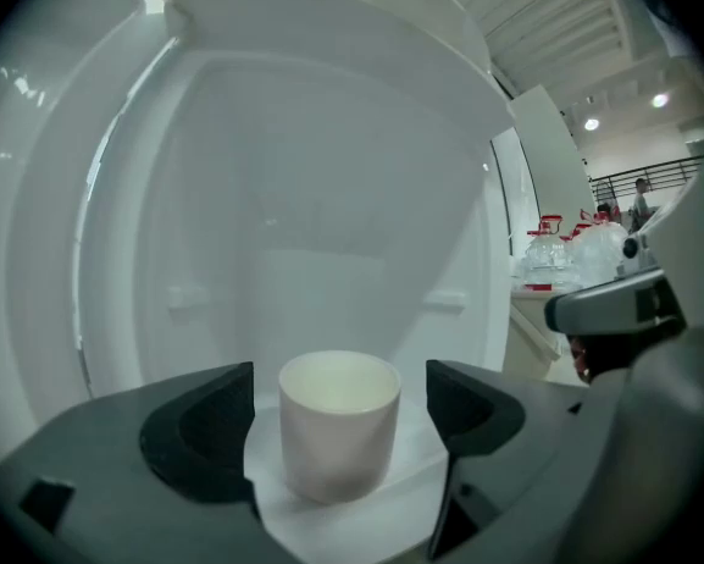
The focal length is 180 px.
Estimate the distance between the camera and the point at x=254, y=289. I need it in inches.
9.1
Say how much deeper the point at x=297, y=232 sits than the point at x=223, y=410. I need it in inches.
7.6
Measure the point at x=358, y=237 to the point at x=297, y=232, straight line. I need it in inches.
3.4
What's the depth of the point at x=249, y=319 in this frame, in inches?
9.0
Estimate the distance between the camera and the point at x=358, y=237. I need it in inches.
9.9
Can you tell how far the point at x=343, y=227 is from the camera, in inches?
9.8
